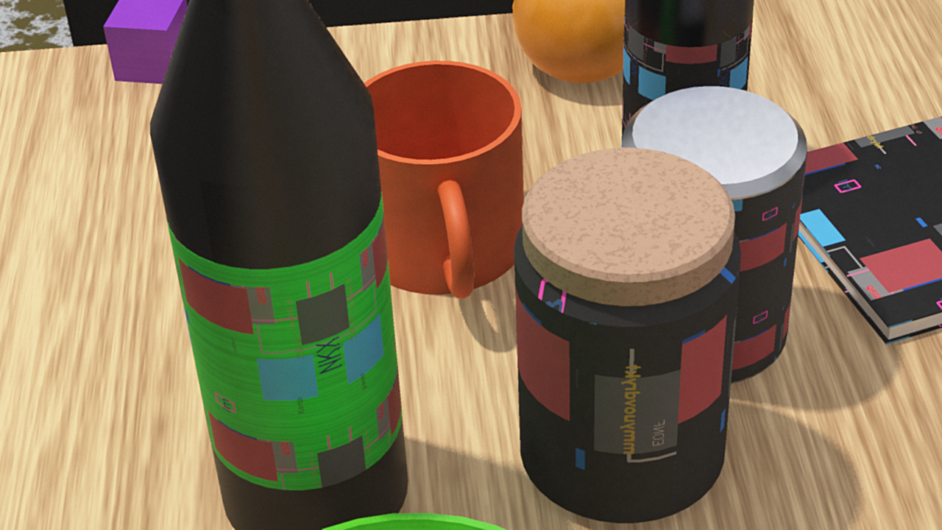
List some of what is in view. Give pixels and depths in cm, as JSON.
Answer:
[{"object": "cube", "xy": [143, 38], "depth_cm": 91.8}]

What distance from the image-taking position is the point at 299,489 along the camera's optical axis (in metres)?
0.656

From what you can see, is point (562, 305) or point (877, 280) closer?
point (562, 305)

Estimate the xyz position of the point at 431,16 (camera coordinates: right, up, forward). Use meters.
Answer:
(-0.030, 0.189, 1.326)

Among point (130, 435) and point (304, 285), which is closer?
point (304, 285)

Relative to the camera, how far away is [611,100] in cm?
90.8

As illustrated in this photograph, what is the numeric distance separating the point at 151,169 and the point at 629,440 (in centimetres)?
33.6

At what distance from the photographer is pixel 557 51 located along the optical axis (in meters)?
0.885

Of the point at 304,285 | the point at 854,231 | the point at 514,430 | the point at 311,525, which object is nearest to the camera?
the point at 304,285

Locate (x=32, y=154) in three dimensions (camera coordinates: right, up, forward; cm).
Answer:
(-22.5, 5.7, 89.2)

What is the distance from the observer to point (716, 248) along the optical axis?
61.4 cm

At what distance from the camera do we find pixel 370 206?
23.53 inches

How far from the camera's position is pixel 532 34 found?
88.9cm

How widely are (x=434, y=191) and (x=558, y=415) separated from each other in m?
0.144

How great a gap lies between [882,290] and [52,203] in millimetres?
402

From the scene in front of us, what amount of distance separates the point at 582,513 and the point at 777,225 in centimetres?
13.8

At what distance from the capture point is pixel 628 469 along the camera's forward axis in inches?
26.04

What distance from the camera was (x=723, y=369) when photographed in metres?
0.654
